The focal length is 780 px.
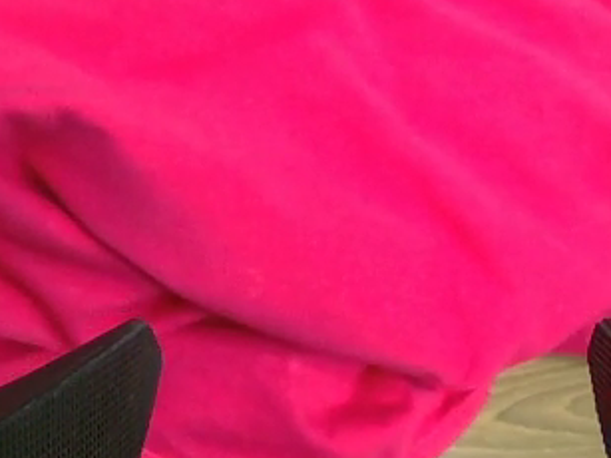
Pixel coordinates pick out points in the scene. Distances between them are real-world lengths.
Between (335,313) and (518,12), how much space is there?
16.3 cm

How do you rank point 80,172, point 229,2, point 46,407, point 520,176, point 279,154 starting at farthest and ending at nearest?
point 520,176 → point 229,2 → point 279,154 → point 80,172 → point 46,407

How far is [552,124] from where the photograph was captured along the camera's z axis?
0.31m

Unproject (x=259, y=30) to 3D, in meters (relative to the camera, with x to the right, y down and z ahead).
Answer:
(-0.015, -0.068, 0.272)

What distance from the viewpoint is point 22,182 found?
0.22 metres

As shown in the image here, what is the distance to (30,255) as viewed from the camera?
227mm

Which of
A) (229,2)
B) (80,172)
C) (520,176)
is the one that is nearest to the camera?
(80,172)

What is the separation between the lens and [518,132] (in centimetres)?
30.4

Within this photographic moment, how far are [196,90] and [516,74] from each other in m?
0.13

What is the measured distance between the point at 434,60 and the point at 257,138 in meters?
0.09

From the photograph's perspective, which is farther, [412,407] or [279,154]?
[412,407]

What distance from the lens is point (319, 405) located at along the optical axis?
0.886ft

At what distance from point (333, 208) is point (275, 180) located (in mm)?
22

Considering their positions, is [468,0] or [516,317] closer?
[516,317]

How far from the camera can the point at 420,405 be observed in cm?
29.0

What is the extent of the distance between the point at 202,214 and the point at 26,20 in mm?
80

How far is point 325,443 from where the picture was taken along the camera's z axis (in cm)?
26.6

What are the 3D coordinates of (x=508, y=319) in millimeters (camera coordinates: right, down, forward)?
(74, 33, 276)

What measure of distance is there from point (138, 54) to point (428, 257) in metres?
0.12

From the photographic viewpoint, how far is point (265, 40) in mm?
272

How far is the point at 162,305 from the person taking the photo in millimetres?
242

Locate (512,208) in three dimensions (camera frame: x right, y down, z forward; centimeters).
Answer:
(7.9, -0.8, 29.2)

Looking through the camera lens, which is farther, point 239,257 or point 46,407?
point 239,257
